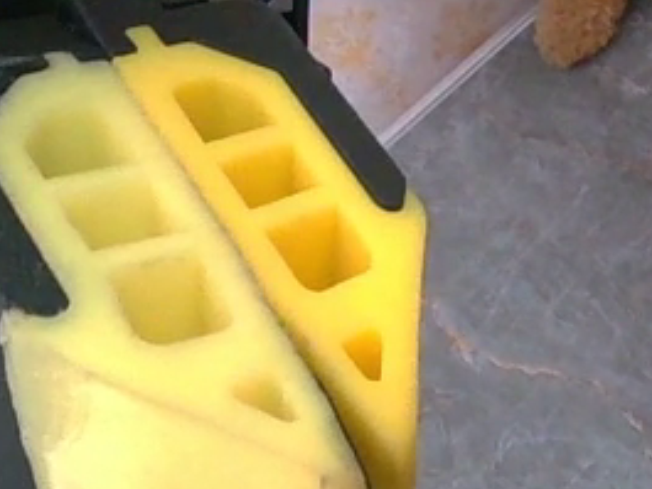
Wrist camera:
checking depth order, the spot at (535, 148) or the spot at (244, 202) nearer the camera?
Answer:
the spot at (244, 202)
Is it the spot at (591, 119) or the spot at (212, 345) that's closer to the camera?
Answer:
the spot at (212, 345)
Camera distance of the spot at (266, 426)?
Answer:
approximately 90 mm
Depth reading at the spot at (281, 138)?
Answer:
approximately 119 mm
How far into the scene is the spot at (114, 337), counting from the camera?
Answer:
approximately 93 mm
